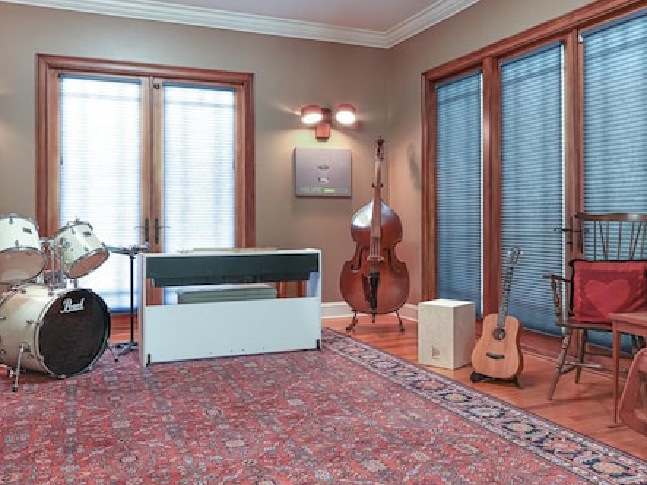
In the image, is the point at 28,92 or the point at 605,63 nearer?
the point at 605,63

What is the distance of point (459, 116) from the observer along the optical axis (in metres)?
5.40

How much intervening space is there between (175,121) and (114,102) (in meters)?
0.53

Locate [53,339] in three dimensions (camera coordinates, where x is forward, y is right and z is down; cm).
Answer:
(377, -159, 57)

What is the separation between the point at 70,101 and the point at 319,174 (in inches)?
88.7

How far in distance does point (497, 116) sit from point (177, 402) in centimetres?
322

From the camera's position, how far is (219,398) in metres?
3.40

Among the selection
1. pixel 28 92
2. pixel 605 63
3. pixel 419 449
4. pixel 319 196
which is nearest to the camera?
pixel 419 449

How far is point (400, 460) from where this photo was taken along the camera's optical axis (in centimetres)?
248

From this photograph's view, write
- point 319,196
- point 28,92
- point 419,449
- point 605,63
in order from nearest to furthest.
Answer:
point 419,449, point 605,63, point 28,92, point 319,196

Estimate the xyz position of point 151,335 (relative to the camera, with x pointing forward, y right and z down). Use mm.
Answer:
(4176, -1127, 607)

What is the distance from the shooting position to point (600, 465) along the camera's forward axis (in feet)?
7.84

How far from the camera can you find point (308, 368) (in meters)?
4.03

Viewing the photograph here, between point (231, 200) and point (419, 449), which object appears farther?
point (231, 200)

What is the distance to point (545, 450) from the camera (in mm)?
2561

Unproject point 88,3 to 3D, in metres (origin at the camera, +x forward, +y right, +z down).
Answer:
(5.26, -1.94, -1.98)

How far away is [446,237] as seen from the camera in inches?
223

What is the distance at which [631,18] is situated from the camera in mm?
3728

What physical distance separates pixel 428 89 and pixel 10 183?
3639 millimetres

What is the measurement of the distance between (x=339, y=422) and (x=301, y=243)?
3.19 meters

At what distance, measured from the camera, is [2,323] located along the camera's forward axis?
379 cm

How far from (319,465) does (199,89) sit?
4150mm

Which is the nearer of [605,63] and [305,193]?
[605,63]
